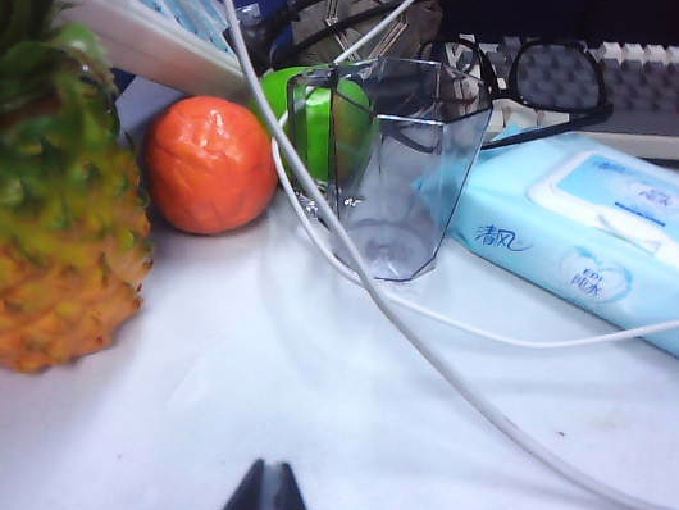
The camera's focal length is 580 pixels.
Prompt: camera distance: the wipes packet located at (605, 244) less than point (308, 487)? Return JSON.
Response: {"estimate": false}

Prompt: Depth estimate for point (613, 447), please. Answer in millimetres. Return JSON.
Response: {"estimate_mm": 252}

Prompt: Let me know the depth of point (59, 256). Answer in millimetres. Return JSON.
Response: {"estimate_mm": 221}

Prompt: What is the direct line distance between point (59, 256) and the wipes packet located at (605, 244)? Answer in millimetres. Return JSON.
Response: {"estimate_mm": 253}

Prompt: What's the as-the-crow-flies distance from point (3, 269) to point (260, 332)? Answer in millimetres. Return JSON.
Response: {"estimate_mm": 119}

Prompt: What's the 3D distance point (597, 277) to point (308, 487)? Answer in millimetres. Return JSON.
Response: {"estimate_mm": 174}

